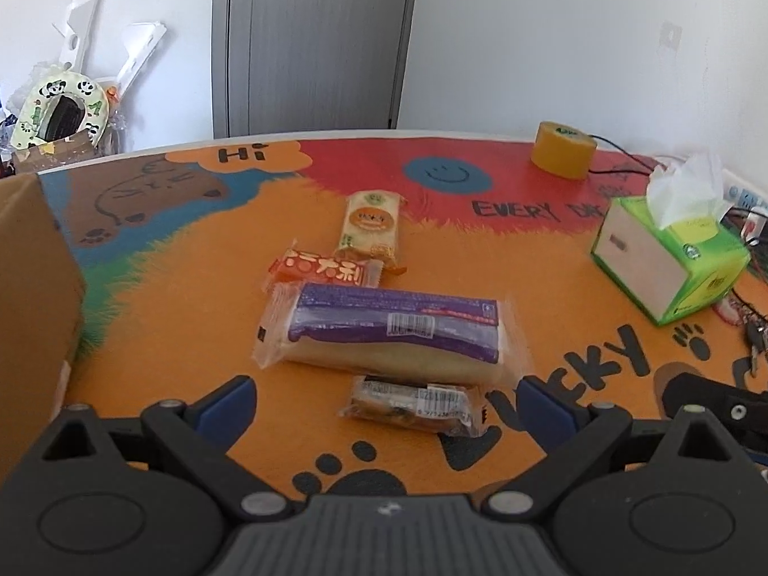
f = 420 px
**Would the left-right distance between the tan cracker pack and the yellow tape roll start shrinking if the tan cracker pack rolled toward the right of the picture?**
yes

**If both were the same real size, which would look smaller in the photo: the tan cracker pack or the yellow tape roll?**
the yellow tape roll

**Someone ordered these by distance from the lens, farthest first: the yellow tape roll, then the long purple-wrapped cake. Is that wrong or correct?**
correct

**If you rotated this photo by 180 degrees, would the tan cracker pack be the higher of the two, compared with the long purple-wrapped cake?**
no

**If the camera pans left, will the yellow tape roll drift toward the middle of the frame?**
no

